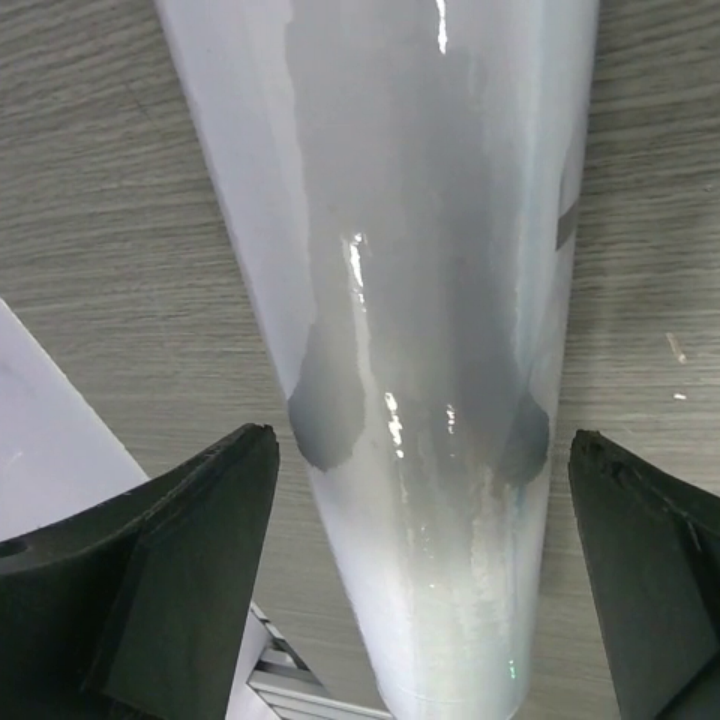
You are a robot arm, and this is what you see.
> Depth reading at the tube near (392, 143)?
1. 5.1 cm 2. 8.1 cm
2
